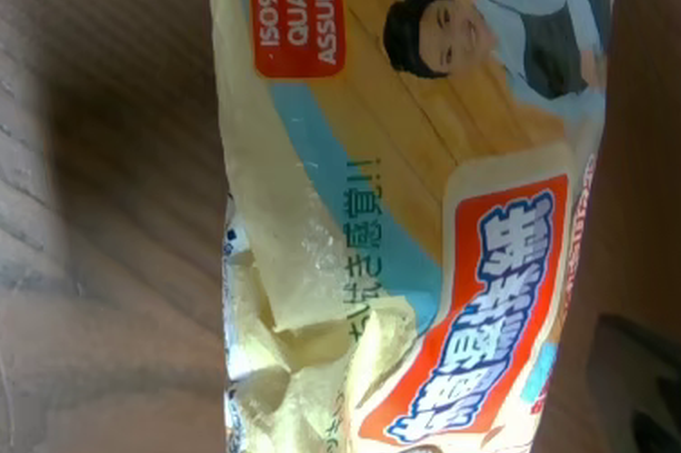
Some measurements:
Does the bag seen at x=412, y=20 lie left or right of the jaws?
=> From what I can see, right.
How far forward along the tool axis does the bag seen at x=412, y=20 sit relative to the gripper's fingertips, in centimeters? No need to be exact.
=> 4 cm or so.
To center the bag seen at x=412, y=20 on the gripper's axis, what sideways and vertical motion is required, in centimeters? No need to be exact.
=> Move the gripper 3 cm to the right and 5 cm up.
